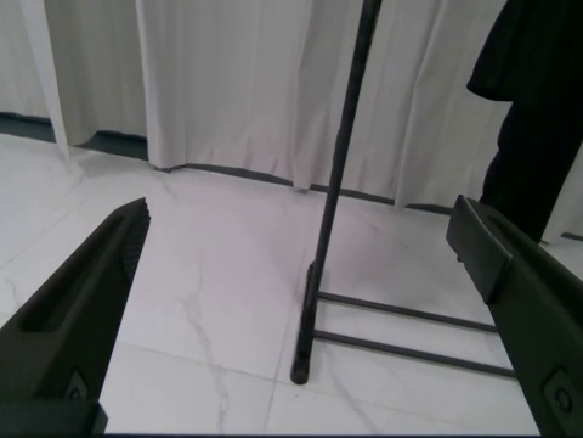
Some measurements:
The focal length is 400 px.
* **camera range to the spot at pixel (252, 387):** 0.87 meters.
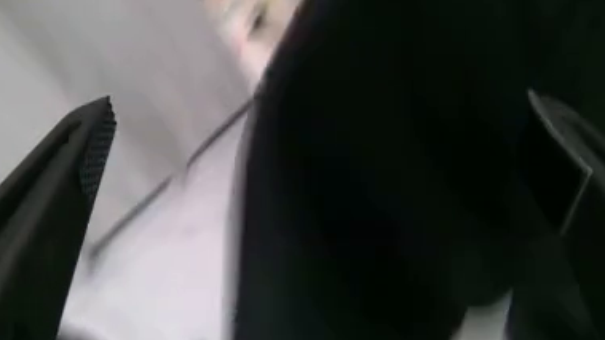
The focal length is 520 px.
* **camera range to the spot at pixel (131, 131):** 1.46 meters.
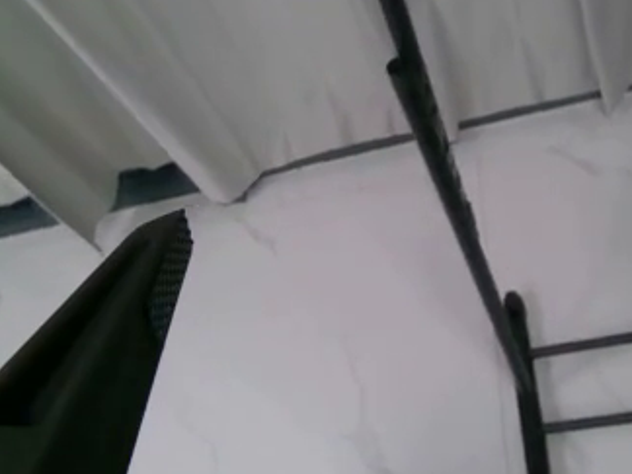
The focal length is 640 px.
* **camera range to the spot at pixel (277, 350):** 1.37 meters.
